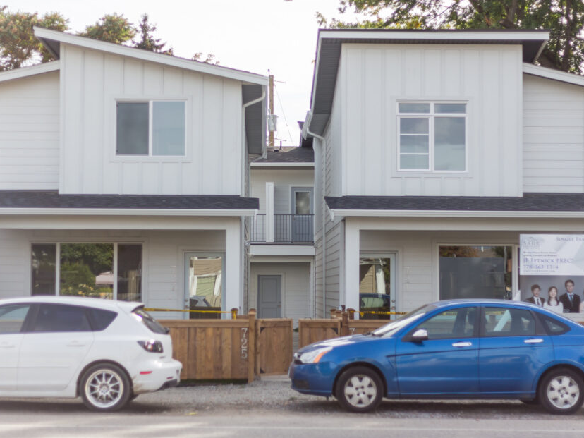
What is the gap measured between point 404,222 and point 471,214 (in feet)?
4.21

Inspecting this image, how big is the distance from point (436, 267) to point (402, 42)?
4.90m

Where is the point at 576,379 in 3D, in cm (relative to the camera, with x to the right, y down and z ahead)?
(380, 214, 1112)

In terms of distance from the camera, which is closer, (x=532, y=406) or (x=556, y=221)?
(x=532, y=406)

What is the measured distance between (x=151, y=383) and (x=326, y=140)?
14715mm

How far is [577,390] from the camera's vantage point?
11.1 m

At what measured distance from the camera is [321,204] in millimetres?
25455

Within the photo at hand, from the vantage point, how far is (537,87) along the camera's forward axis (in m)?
18.1

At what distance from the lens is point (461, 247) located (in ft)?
59.8

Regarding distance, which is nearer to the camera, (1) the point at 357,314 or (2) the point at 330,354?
(2) the point at 330,354

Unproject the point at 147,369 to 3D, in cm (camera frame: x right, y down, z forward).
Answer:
(-187, 194, 1069)

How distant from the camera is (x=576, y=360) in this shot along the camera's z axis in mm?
11045

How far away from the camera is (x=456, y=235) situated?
1807cm

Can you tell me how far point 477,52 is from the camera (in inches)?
689

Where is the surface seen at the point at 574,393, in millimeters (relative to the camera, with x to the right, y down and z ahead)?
(3776, 2329, 11118)

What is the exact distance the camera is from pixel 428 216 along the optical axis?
15980mm

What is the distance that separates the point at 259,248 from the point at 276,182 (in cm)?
300

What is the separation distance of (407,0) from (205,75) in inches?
594

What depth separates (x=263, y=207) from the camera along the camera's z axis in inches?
1201

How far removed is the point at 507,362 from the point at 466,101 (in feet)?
25.6
